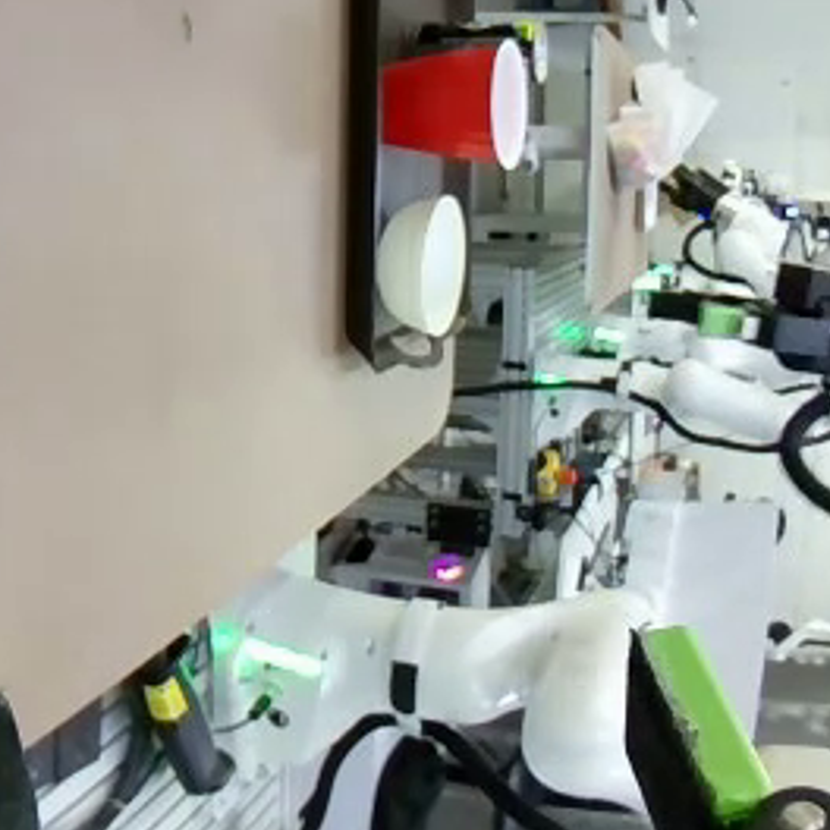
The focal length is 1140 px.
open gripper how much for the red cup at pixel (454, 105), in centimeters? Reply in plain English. To fit around the red cup at pixel (454, 105), the fingers should spread 7.8 centimeters.
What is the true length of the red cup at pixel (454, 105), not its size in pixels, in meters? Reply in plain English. Physically, the red cup at pixel (454, 105) is about 0.114 meters in length.
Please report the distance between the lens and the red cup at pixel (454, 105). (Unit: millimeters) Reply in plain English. The distance between the lens and the red cup at pixel (454, 105) is 830 millimeters.
